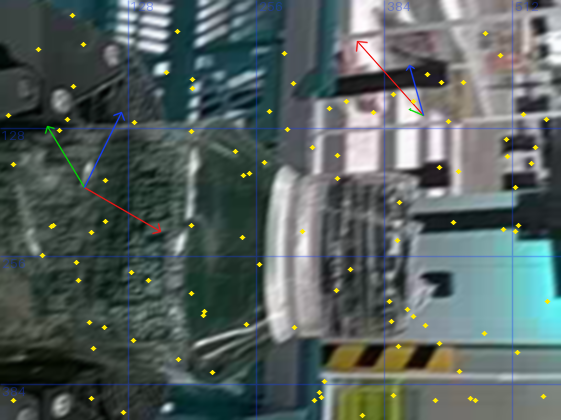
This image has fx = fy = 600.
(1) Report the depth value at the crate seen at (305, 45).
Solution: around 0.5 meters
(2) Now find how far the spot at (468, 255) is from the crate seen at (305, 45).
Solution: around 1.7 meters
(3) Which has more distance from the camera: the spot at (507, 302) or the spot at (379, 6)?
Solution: the spot at (379, 6)
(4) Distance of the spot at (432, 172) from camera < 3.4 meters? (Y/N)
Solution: Y
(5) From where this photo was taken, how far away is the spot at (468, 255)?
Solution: around 2.0 meters
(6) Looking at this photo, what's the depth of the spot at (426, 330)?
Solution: around 2.0 meters
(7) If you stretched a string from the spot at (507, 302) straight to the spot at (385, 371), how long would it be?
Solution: around 0.5 meters
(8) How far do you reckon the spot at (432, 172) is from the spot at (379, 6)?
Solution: around 2.4 meters
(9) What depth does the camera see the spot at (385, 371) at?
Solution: around 2.0 meters
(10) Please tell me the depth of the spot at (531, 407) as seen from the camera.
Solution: around 1.8 meters
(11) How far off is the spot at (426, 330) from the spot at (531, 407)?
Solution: around 0.4 meters
